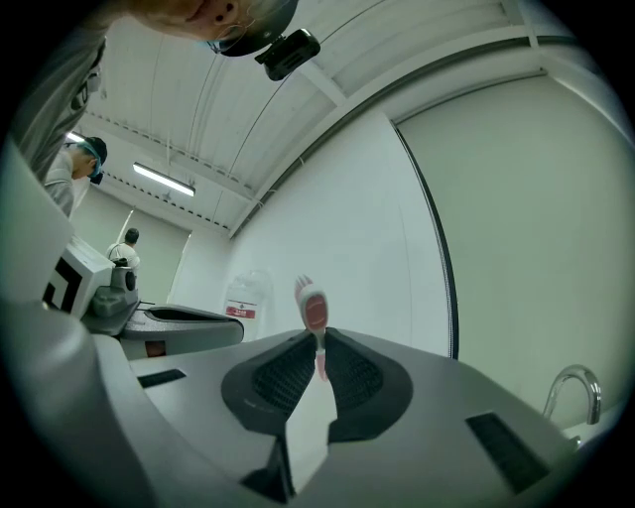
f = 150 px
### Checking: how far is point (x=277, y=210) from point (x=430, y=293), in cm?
163.7

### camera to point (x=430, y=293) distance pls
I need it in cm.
34.8

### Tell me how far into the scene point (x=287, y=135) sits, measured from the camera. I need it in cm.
148.4

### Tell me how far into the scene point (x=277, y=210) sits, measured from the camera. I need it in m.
1.654

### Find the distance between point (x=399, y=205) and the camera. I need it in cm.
52.2

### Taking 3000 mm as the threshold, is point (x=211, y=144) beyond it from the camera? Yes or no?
no

